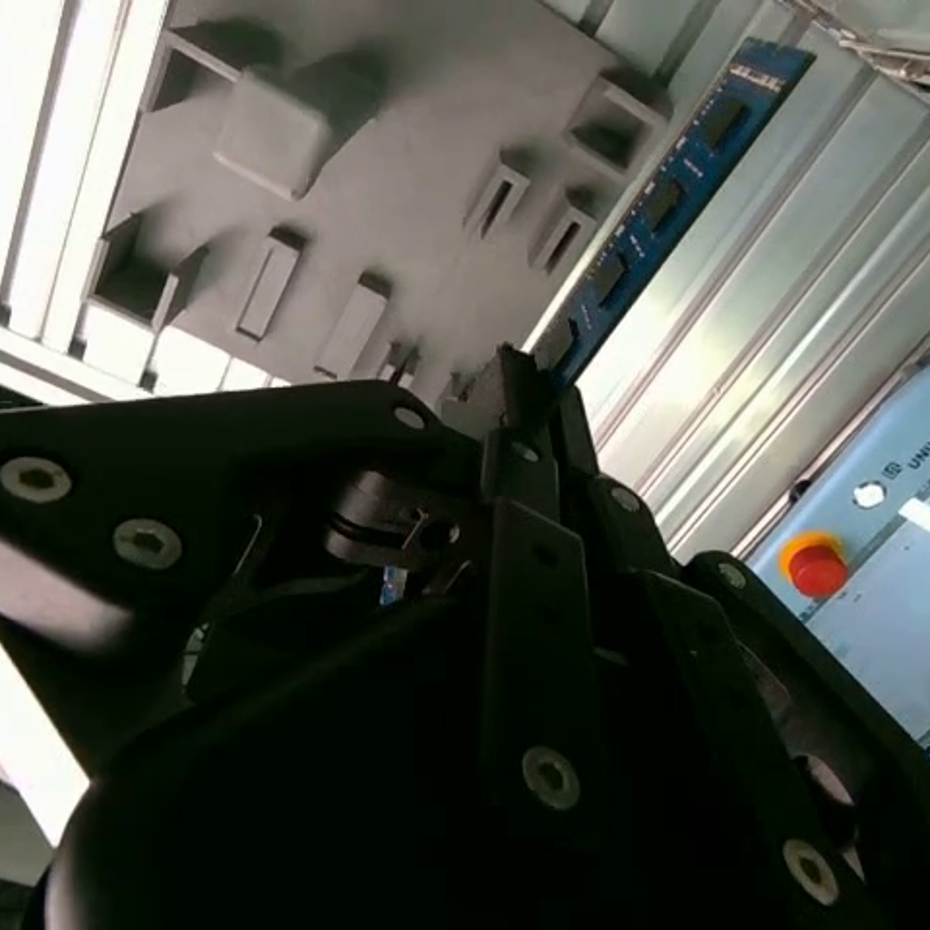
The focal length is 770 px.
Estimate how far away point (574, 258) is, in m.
0.374
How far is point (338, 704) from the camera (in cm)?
7.2
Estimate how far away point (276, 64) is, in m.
0.334
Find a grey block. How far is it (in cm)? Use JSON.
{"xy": [279, 250], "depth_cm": 36.5}
